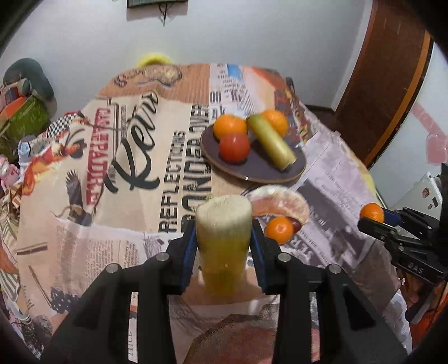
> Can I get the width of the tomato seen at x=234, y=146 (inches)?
About 1.9 inches across.
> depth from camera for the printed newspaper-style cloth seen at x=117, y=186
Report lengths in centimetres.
21.5 centimetres.
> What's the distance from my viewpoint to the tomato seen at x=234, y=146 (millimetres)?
Maybe 252 millimetres.
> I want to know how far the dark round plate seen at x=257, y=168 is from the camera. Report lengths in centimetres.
I'd estimate 27.8 centimetres.
